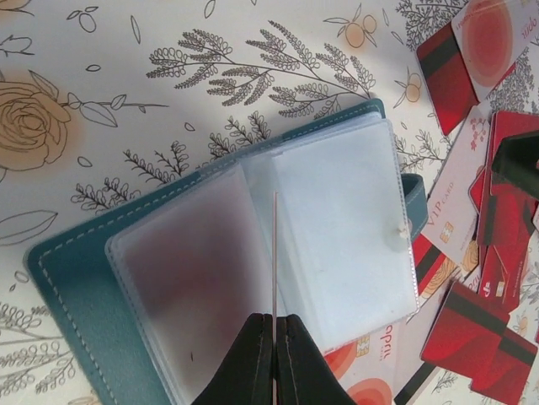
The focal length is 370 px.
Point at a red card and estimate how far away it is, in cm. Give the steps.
Pixel: (471, 321)
Endpoints: (450, 369), (482, 298)
Size in the image = sqrt((482 - 450)^2 + (369 - 298)^2) = 78 px
Real size ≈ 5.3 cm
Depth = focal length * real size / size in the image = 370 * 5.3 / 78 = 25.1 cm
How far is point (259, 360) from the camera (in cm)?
6.9
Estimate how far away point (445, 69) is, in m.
0.20
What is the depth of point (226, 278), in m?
0.12
